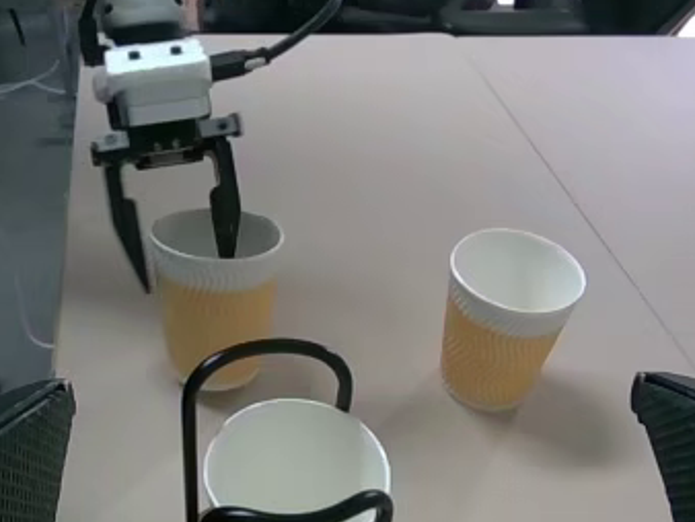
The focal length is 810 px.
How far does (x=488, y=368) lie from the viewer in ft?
1.47

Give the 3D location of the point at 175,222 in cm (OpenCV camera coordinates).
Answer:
(-9.6, -2.1, 44.8)

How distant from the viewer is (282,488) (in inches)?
13.09

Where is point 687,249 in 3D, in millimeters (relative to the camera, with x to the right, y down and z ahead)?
(250, -7, 625)

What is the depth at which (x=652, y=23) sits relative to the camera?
45.86 inches

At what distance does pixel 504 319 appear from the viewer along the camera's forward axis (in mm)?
419

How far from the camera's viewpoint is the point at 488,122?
0.75 m

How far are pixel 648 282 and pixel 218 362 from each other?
374 mm

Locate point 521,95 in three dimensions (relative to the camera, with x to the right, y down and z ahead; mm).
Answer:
(164, -157, 801)

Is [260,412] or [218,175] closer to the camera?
[260,412]

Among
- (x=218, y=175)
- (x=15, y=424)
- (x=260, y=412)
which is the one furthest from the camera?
(x=218, y=175)

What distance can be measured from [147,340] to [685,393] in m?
0.41

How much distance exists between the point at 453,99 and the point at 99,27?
0.42 metres

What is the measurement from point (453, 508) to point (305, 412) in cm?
12.9

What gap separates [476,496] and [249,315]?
151 mm

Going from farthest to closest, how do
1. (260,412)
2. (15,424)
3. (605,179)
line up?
(605,179)
(260,412)
(15,424)

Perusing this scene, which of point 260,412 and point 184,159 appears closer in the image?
point 260,412

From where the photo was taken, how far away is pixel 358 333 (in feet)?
1.66

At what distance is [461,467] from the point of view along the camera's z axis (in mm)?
436

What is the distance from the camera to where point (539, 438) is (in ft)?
1.50

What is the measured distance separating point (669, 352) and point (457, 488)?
0.19 metres

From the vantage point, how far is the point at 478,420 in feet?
1.52
